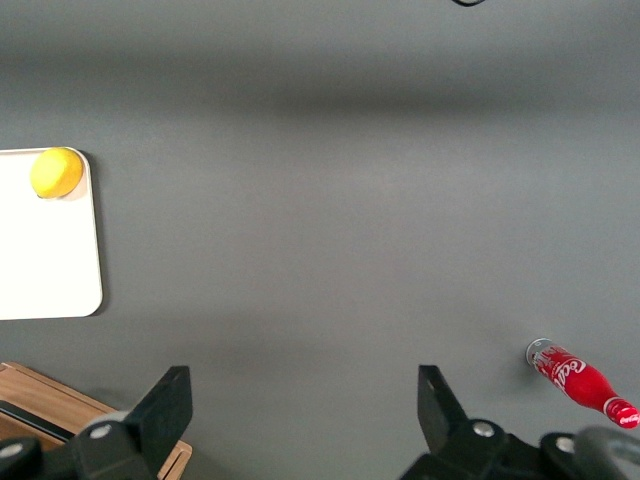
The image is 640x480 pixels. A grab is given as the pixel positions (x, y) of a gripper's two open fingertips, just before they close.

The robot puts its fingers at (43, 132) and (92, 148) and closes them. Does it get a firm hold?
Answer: No

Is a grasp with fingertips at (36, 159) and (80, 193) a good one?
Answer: Yes

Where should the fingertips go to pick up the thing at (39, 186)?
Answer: [[60, 202], [63, 144]]

